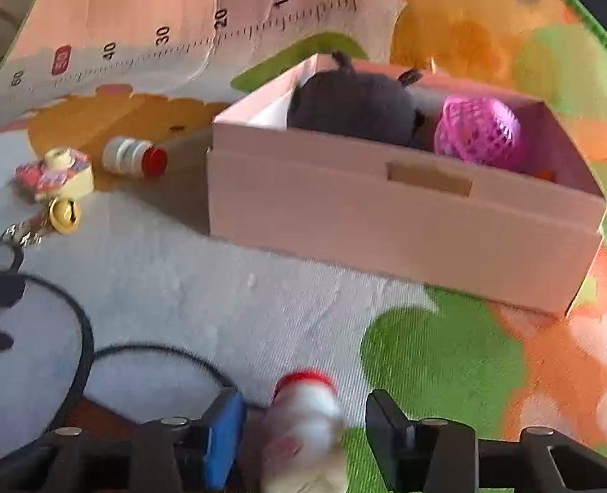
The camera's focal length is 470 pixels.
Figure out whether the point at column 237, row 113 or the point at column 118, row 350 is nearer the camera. The point at column 118, row 350, I think.
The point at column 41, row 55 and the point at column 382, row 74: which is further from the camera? the point at column 41, row 55
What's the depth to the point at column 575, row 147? Depth: 24.2 cm.
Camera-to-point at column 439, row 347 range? About 19.7 cm.
